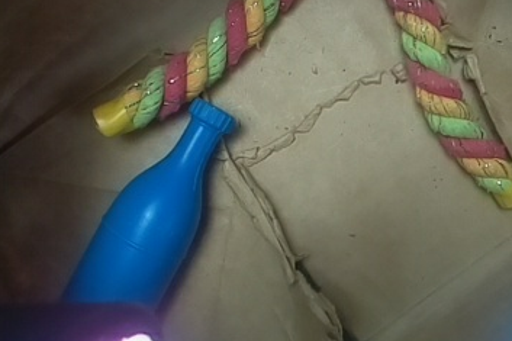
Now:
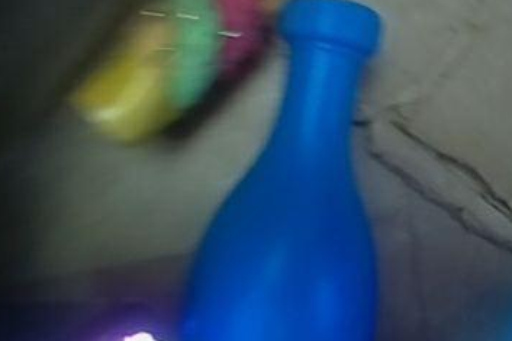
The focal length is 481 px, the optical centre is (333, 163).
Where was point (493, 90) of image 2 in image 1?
[298, 166]
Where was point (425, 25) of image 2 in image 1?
[273, 122]
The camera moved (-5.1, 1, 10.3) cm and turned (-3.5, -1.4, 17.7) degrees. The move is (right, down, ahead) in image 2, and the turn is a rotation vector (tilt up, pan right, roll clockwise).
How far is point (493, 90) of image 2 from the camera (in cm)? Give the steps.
Match in image 1: (298, 166)
Lens distortion: small
Without the rotation = (298, 166) rotated by (3.5, 1.4, -17.7) degrees = (308, 146)
Parallax in x = 308 - 493 = -185 px
Pixels from centre = 308 - 333 = -25 px
Depth = (focal length * move right - pixels from centre * move ahead) / parallax = (481 * (-5.1) - (-25) * 10.3) / (-185) = (-2453.1 - (-257.5)) / (-185) = -2195.6 / (-185) = 11.9 cm
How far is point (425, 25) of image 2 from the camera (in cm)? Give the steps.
Match in image 1: (273, 122)
Lens distortion: small
Without the rotation = (273, 122) rotated by (3.5, 1.4, -17.7) degrees = (270, 111)
Parallax in x = 270 - 425 = -155 px
Pixels from centre = 270 - 333 = -63 px
Depth = (focal length * move right - pixels from centre * move ahead) / parallax = (481 * (-5.1) - (-63) * 10.3) / (-155) = (-2453.1 - (-648.9)) / (-155) = -1804.2 / (-155) = 11.6 cm
